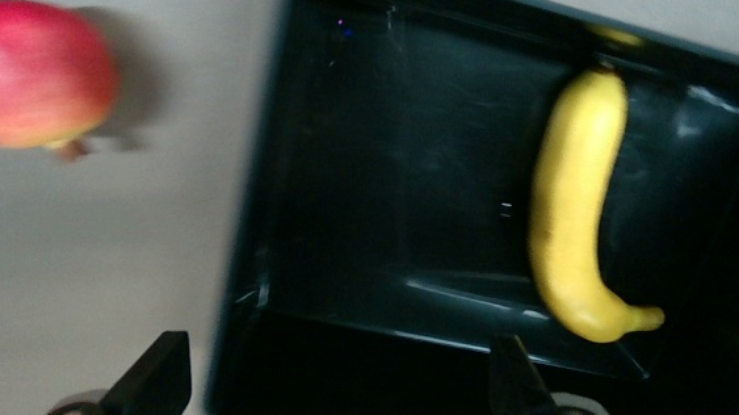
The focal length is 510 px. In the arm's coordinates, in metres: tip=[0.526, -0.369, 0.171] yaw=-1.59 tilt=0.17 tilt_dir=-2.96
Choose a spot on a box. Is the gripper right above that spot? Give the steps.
Box: pixel (369, 216)
Going straight down, the gripper lands at: (346, 195)
Error right in the picture: about 0.014 m
Error up in the picture: about -0.015 m
Picture right, in the arm's axes = (cos(yaw), sin(yaw)) = (cos(-1.59), sin(-1.59)) = (-0.019, -1.000)
Picture up, in the arm's axes = (-sin(yaw), cos(yaw)) = (1.000, -0.019)
Move = error right * picture right + error up * picture up = 0.014 * (-0.019, -1.000) + (-0.015) * (1.000, -0.019) = (-0.015, -0.014) m
New position = tip + move = (0.526, -0.369) + (-0.015, -0.014) = (0.511, -0.383) m
Distance to move = sqrt((-0.015)^2 + (-0.014)^2) = 0.021 m
Lined up (within 0.02 m)? 0.021 >= 0.02, so no
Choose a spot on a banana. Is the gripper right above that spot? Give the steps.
Banana: pixel (579, 201)
Going straight down, the gripper lands at: (346, 195)
Error right in the picture: about 0.138 m
Error up in the picture: about 0.005 m
Picture right, in the arm's axes = (cos(yaw), sin(yaw)) = (cos(-1.59), sin(-1.59)) = (-0.019, -1.000)
Picture up, in the arm's axes = (-sin(yaw), cos(yaw)) = (1.000, -0.019)
Move = error right * picture right + error up * picture up = 0.138 * (-0.019, -1.000) + 0.005 * (1.000, -0.019) = (0.002, -0.138) m
New position = tip + move = (0.526, -0.369) + (0.002, -0.138) = (0.528, -0.507) m
Distance to move = sqrt(0.002^2 + (-0.138)^2) = 0.138 m
Lined up (within 0.02 m)? 0.138 >= 0.02, so no
